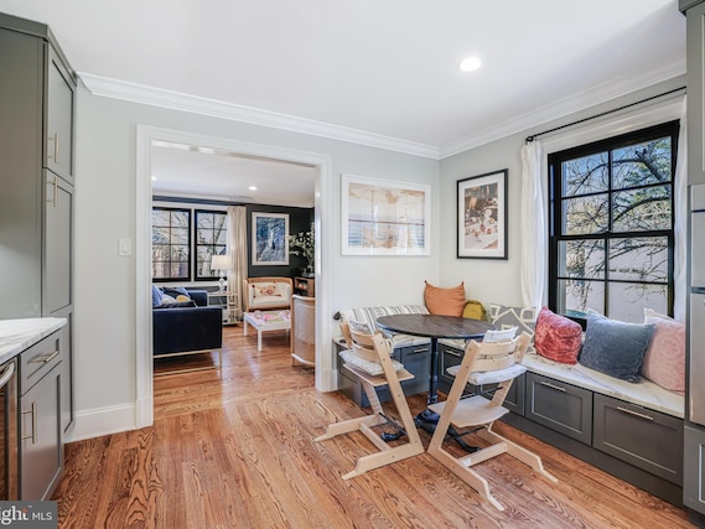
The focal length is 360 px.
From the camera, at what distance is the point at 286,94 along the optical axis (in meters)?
2.78

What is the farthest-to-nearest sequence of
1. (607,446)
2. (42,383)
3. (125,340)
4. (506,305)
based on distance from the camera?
(506,305) → (125,340) → (607,446) → (42,383)

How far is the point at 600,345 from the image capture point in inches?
91.9

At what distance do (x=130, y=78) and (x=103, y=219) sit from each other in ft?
3.34

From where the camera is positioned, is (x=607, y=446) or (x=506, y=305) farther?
(x=506, y=305)

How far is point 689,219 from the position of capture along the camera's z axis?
1.64m

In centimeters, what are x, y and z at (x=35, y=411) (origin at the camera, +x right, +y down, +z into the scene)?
(-141, 65, 166)

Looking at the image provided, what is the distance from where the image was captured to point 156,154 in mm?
4450

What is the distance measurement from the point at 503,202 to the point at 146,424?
11.6ft

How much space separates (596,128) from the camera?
2.61 metres

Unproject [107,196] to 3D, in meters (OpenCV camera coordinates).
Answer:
(-1.78, -0.50, 2.69)

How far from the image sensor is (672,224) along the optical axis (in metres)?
2.30

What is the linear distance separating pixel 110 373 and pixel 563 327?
3350 mm

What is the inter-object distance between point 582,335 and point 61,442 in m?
3.38

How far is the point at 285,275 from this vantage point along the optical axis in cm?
800

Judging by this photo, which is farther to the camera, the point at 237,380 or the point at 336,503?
the point at 237,380

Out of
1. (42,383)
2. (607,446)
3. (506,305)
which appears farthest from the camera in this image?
(506,305)

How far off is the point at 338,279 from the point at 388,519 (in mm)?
2131

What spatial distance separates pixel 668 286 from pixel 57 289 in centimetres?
394

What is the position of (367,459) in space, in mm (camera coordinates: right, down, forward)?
(95, 1189, 2195)

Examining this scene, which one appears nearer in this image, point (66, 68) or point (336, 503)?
point (336, 503)

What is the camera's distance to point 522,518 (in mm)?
1754

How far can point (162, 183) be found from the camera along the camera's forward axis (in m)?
6.16
